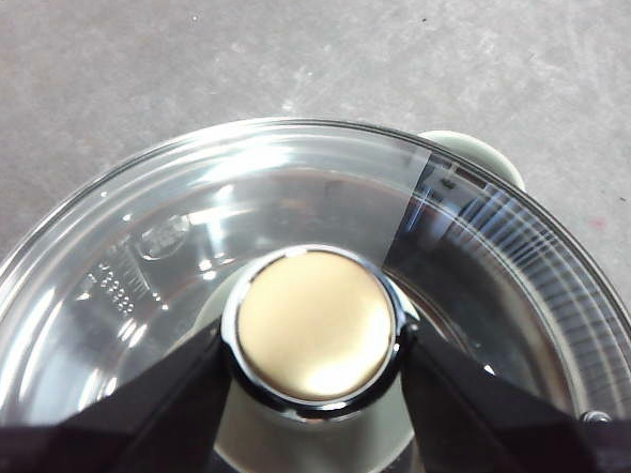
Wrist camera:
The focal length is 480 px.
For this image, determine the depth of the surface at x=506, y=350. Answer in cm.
~21.4 centimetres

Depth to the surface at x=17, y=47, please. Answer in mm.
~430 millimetres

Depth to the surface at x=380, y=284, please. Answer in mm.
~117 millimetres

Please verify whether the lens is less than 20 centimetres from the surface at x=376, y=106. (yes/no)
no

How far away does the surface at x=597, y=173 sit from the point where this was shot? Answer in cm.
~41.1 centimetres

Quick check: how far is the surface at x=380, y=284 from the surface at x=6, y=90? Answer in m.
~0.418 metres

